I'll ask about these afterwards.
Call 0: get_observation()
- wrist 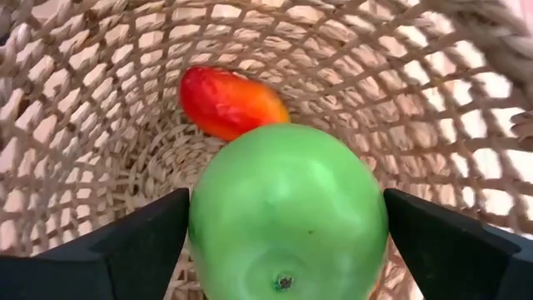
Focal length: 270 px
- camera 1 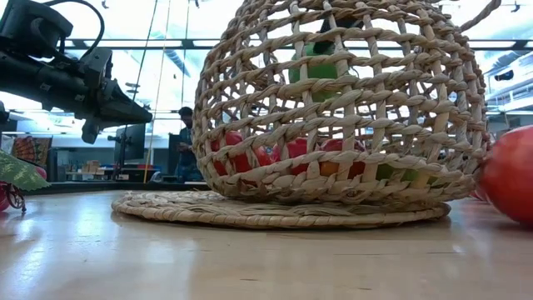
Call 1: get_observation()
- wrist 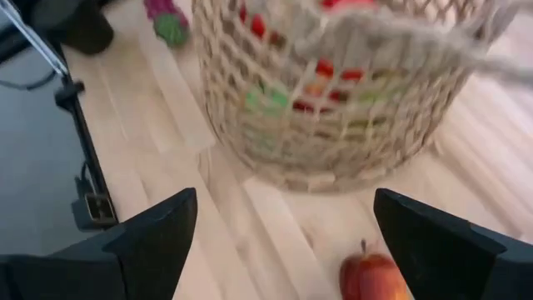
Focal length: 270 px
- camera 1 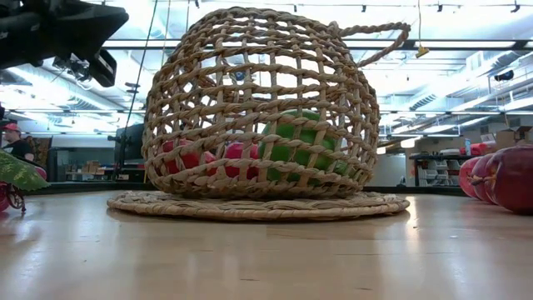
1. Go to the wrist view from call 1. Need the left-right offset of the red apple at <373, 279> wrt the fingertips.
Right 10.3 cm.
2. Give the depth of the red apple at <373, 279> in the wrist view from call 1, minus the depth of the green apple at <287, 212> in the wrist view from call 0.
19.4 cm.
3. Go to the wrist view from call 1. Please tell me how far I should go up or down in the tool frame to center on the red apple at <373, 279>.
Down 16.5 cm.
